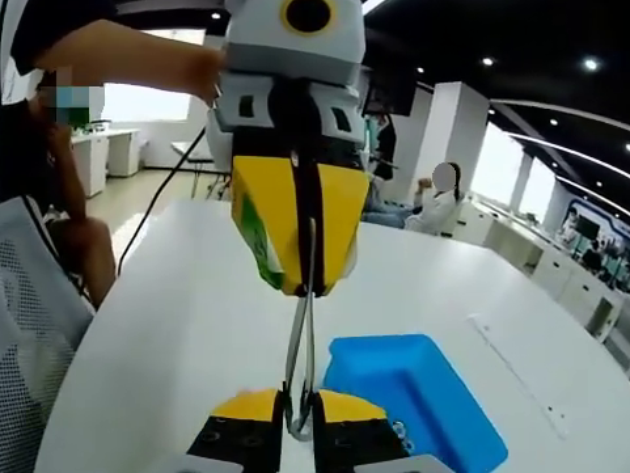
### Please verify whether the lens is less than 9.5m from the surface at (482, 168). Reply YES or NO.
YES

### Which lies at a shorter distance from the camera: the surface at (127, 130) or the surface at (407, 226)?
surface at (407, 226)

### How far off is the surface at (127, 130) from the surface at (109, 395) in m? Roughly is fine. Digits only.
4.3

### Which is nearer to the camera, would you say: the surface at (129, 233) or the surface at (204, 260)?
surface at (204, 260)

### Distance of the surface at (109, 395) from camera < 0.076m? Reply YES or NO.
NO

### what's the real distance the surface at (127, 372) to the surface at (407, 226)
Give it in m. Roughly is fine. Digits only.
2.2

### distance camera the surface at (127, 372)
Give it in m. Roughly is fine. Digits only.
0.2

